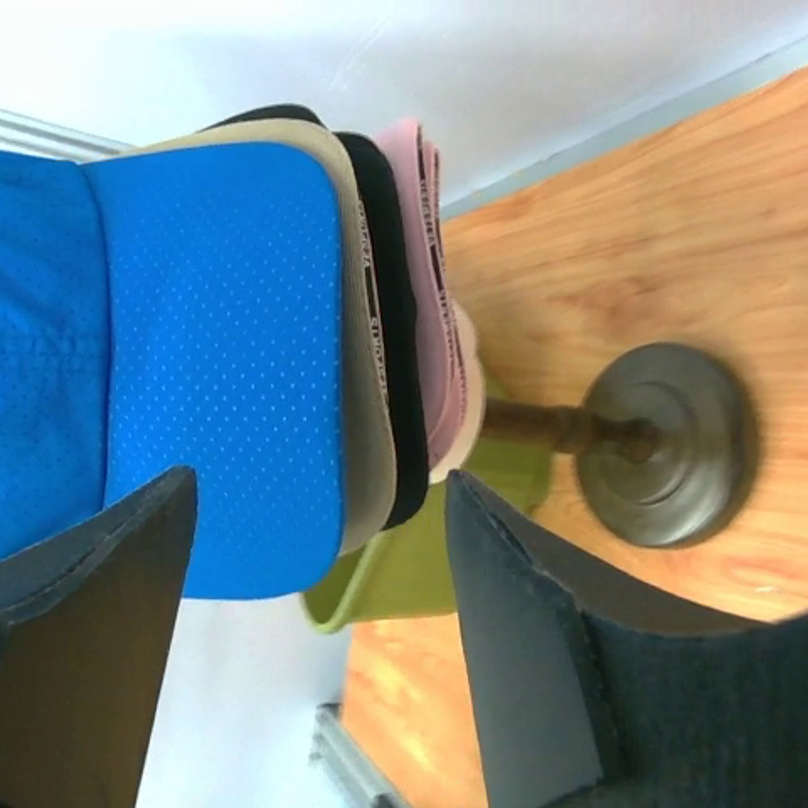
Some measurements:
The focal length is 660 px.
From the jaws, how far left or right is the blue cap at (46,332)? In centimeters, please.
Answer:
8.8 centimeters left
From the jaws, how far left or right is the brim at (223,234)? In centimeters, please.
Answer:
3.2 centimeters left
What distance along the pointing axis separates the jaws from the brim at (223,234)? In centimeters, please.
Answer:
8.7 centimeters
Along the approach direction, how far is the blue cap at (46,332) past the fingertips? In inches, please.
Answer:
2.6 inches
